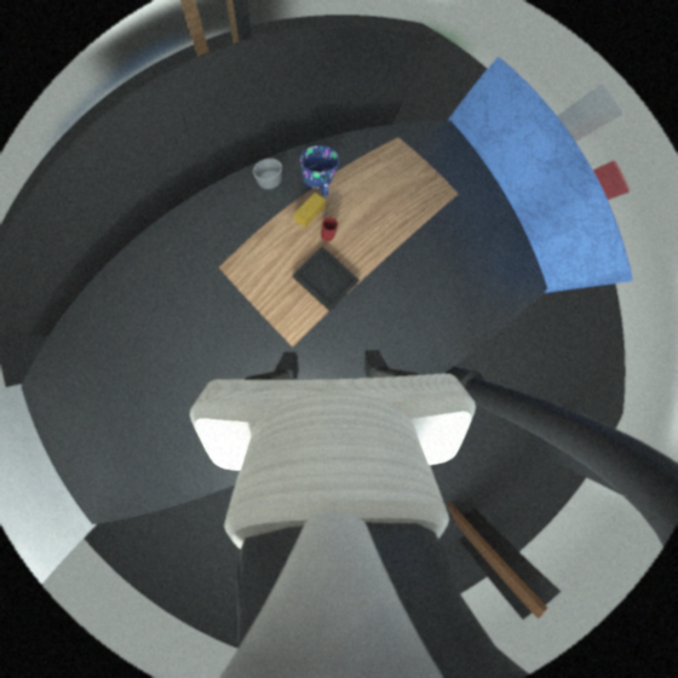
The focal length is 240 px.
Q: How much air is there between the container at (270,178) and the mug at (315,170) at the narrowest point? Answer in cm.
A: Around 4.1 cm.
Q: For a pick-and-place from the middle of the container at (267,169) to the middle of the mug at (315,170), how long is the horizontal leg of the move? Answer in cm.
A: Around 11.0 cm.
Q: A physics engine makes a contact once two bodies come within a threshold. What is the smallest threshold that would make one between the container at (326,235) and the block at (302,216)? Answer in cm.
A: Around 3.1 cm.
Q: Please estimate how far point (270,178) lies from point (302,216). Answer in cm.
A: Around 11.5 cm.
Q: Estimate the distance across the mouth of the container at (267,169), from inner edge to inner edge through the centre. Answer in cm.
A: Around 5.7 cm.
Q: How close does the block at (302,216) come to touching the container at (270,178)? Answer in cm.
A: Around 8.9 cm.
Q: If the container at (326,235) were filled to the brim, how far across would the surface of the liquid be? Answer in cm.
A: Around 2.7 cm.
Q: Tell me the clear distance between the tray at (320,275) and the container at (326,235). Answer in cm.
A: Around 1.8 cm.
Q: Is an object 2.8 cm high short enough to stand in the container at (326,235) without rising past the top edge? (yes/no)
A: Yes.
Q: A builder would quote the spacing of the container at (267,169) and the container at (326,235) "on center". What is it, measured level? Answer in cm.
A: Around 19.8 cm.
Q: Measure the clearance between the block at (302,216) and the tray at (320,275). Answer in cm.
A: Around 5.8 cm.
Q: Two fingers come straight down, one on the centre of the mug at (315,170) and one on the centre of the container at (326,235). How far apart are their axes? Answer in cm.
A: Around 15.5 cm.
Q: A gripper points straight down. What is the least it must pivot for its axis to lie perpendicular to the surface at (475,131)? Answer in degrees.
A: Around 90°.
